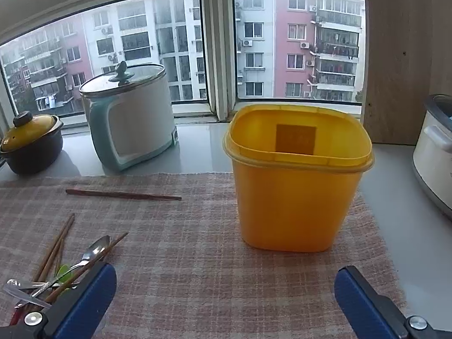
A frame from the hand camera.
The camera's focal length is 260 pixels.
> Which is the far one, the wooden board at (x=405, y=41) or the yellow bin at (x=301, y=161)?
the wooden board
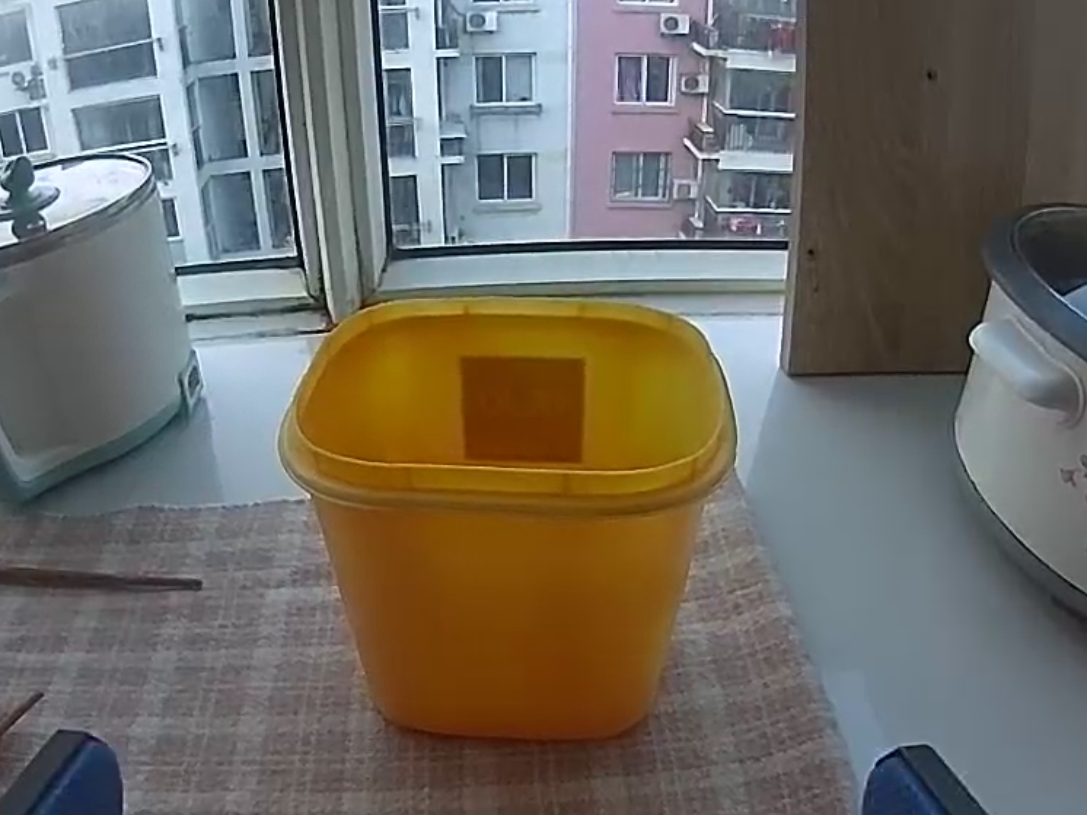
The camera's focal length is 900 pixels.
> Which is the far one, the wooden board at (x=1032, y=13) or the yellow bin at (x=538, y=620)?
the wooden board
